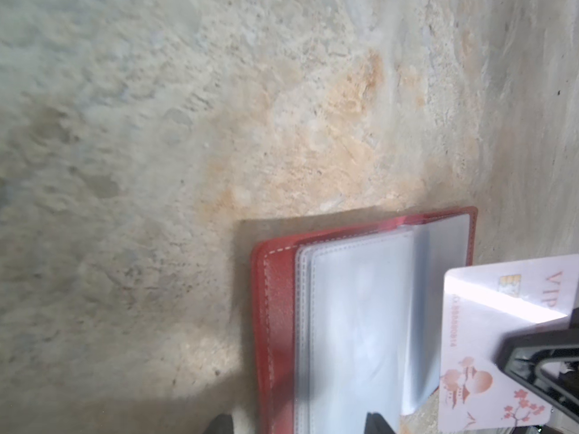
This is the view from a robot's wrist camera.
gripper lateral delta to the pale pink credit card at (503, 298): 9.5 cm right
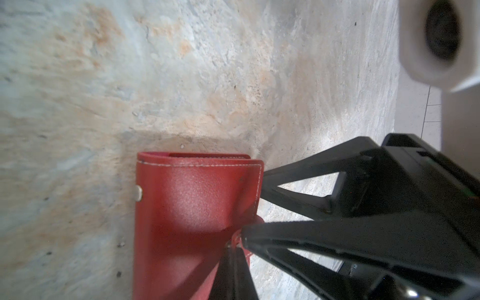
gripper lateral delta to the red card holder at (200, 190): 1.5 cm left
